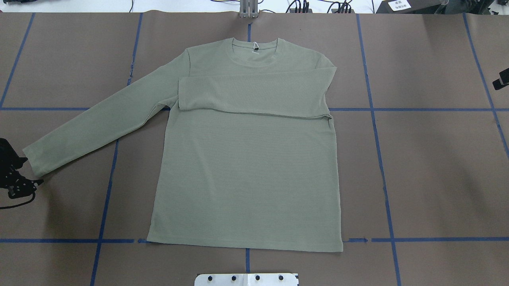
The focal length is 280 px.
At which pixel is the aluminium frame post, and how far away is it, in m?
(248, 9), 0.989 m
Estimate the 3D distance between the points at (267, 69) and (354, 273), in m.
0.673
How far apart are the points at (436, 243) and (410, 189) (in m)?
0.155
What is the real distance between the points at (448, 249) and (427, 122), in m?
0.380
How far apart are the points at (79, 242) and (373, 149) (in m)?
0.881
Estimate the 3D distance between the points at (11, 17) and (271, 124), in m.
1.043
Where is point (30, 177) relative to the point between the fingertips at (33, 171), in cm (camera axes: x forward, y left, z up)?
1.0, 1.8, -2.1
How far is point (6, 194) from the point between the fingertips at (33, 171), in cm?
9.6
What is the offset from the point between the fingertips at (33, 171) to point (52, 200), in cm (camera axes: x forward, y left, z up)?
-0.9, -6.1, -8.3
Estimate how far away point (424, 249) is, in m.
0.759
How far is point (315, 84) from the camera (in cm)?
92.6
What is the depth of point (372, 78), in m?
0.943
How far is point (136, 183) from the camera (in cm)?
81.1
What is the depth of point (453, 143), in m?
0.862
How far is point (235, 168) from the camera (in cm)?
82.8
